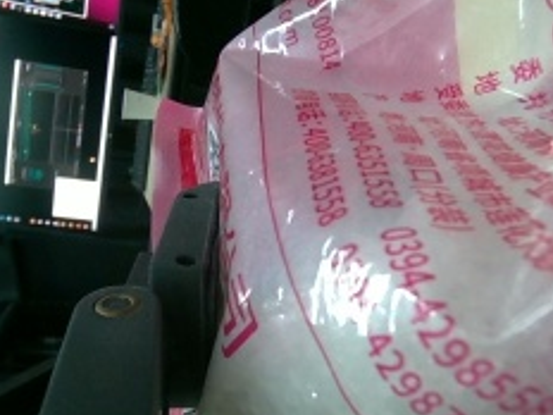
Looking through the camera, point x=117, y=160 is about 1.69 m away.
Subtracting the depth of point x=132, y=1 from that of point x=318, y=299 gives -1.53 m.
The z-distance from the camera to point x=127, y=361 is 0.07 m.
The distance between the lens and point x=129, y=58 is 1.63 m.
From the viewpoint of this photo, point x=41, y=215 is 1.67 m away.
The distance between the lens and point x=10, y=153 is 1.62 m.
